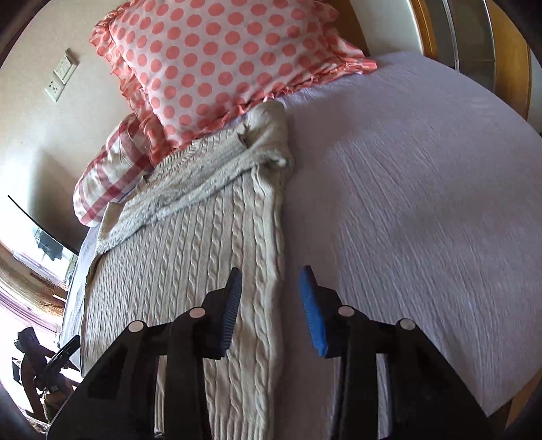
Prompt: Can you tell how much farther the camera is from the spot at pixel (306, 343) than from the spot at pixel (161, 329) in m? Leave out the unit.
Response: 0.043

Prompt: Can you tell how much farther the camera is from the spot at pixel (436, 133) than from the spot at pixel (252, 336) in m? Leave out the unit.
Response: 0.029

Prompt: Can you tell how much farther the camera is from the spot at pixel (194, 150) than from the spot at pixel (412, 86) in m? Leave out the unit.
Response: 0.147

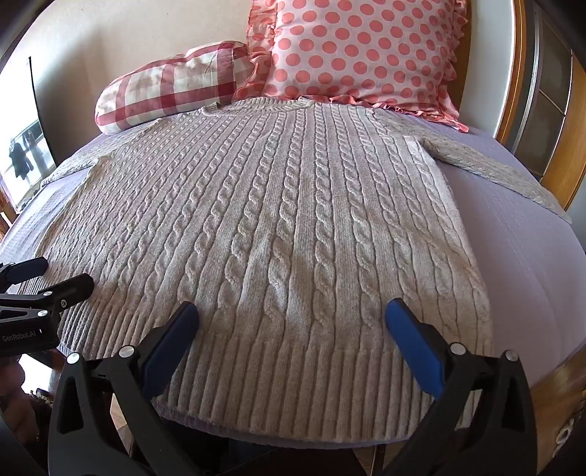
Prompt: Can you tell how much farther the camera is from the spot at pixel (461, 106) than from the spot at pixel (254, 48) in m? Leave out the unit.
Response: 0.073

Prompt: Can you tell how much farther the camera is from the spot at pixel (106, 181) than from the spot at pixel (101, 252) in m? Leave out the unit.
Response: 0.076

